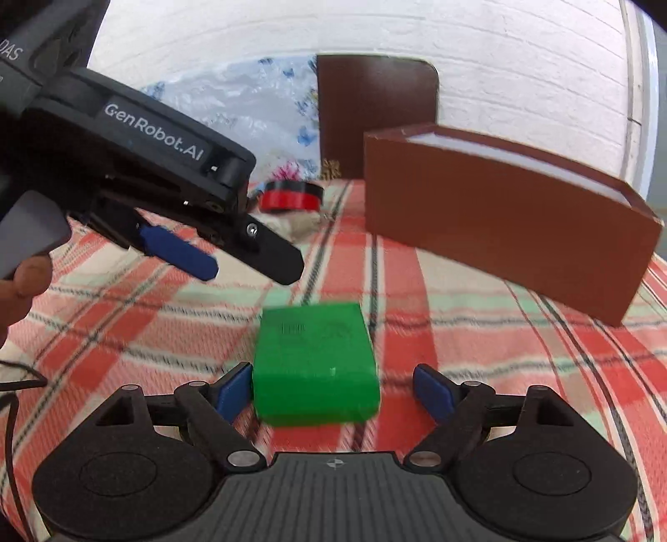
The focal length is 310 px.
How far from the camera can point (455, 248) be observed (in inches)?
10.50

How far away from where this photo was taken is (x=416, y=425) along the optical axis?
0.133m

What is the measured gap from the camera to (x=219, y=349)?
179mm

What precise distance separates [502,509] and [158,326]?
220 mm

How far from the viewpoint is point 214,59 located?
1.404 feet

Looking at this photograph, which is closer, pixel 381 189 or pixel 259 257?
pixel 259 257

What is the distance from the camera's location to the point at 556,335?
0.179m

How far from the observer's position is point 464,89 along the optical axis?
427 millimetres

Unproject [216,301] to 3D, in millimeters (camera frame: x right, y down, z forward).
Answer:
(-90, 5, 220)

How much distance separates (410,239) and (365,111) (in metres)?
0.303

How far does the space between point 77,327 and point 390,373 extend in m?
0.245

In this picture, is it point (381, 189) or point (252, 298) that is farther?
point (381, 189)

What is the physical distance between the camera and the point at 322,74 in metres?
0.428

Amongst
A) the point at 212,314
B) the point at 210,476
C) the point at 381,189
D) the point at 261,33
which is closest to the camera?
the point at 210,476

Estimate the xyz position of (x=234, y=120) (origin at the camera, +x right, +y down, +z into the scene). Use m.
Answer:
(-0.186, -0.318, 0.477)

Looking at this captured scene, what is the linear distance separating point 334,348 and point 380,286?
116 mm

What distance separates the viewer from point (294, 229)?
0.297m

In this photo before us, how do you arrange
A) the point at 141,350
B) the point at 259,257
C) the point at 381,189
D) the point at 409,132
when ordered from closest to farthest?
the point at 259,257 → the point at 141,350 → the point at 381,189 → the point at 409,132

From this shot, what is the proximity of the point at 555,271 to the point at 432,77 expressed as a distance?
40.1cm

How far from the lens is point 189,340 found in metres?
0.184

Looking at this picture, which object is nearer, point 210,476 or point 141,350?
point 210,476

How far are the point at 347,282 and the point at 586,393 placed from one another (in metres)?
0.190

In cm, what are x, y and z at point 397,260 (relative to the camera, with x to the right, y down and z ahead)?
(5.5, -3.1, 27.4)
